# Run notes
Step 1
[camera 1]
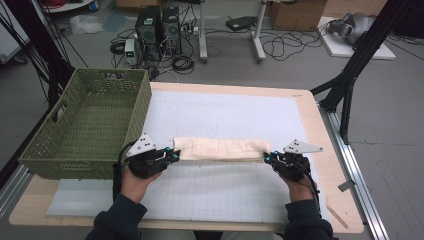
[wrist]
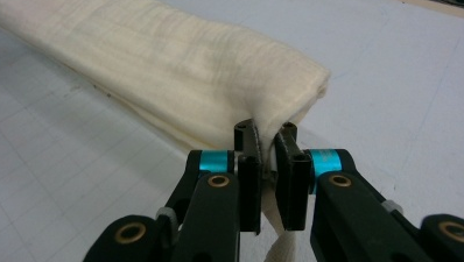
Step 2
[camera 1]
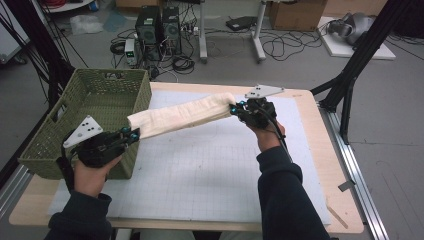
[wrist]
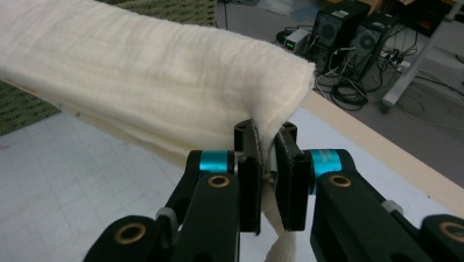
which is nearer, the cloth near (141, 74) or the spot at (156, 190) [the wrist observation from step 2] Going with the cloth near (141, 74).
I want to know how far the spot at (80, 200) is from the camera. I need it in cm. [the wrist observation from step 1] The camera is 16.6cm from the spot at (80, 200).
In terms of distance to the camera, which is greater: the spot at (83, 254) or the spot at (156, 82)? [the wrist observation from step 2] The spot at (83, 254), by depth.
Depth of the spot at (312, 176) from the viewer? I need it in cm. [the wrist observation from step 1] The spot at (312, 176) sits about 7.7cm away.
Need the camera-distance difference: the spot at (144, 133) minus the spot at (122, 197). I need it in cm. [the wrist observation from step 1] About 3.2cm further away.
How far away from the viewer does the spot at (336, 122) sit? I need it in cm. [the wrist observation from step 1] It's roughly 19.6cm from the lens.
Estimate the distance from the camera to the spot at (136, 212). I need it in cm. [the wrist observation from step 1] The depth is 15.9cm.
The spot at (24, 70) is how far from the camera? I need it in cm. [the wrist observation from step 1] Somewhere near 25.6cm.
